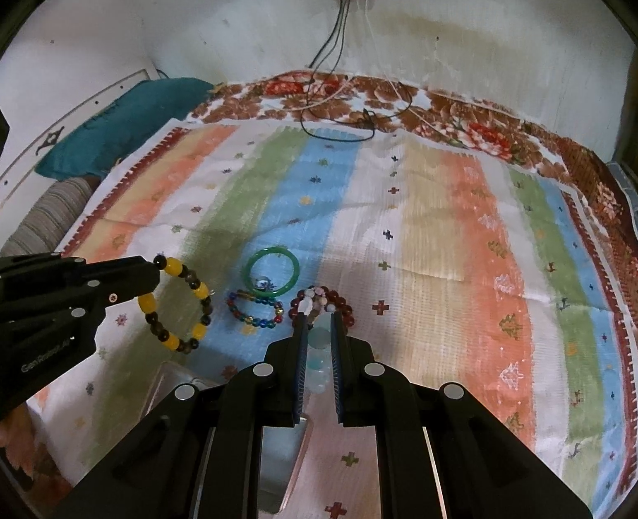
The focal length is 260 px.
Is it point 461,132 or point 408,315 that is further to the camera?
point 461,132

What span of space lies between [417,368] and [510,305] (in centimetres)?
17.4

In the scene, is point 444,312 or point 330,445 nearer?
point 330,445

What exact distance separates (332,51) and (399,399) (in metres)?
0.952

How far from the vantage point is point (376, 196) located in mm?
414

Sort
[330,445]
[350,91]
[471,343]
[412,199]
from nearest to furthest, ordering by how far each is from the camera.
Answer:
[330,445]
[471,343]
[412,199]
[350,91]

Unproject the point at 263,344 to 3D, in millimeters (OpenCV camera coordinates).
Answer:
(-61, 94, 267)

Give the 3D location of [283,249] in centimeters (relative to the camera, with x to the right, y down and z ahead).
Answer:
(-4.9, -1.4, 34.7)

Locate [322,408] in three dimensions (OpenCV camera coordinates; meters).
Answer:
(0.003, 0.147, 0.220)

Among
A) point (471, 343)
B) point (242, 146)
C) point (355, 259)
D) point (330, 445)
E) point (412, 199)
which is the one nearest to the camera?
point (330, 445)

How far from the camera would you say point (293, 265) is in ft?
1.085

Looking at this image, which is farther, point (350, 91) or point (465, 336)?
point (350, 91)

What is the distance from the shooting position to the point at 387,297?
0.294m

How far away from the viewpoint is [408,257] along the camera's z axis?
0.330 meters

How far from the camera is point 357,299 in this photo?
29.5cm

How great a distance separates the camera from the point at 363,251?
1.107ft

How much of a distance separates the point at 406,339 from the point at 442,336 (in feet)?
0.147

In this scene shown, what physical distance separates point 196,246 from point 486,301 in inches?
16.65

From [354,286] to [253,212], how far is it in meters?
0.204

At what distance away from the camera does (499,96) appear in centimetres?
57.6

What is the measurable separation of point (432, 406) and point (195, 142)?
0.738 meters

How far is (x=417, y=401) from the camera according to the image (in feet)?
0.218

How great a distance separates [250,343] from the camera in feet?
0.878
